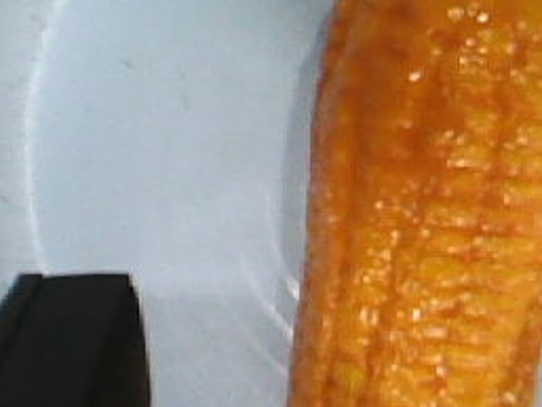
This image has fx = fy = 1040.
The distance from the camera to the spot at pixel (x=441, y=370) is 6.0 in.
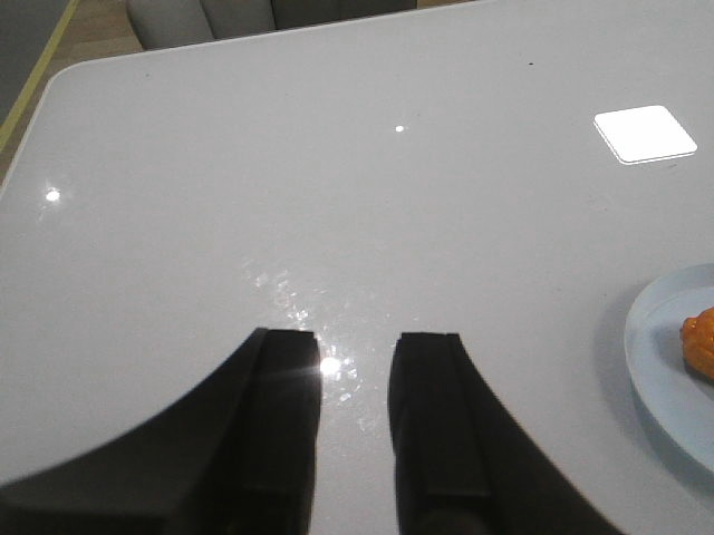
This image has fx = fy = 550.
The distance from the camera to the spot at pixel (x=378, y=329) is 17.2 in.
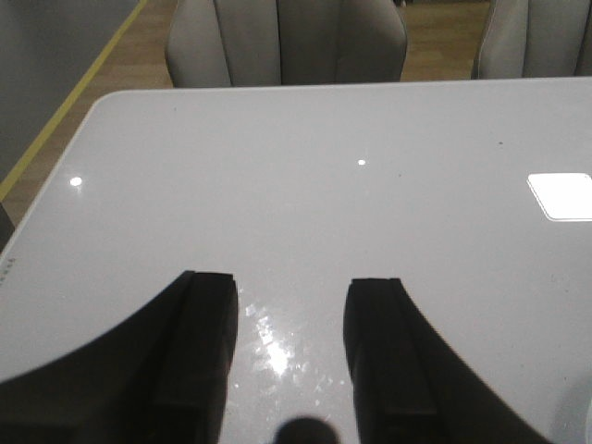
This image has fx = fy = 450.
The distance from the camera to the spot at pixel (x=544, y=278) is 18.4 in.
